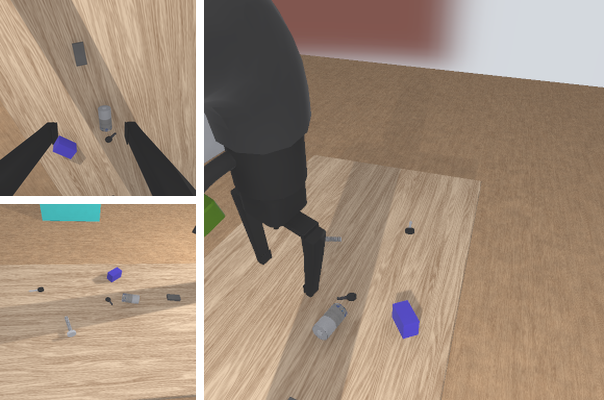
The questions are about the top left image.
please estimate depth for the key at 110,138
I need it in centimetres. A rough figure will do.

Around 49 centimetres.

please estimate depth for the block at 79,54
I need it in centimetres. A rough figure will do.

Around 37 centimetres.

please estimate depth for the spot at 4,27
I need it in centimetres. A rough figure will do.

Around 34 centimetres.

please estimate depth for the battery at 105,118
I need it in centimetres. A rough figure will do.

Around 42 centimetres.

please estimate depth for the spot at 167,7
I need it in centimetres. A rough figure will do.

Around 37 centimetres.

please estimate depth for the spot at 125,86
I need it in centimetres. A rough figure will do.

Around 43 centimetres.

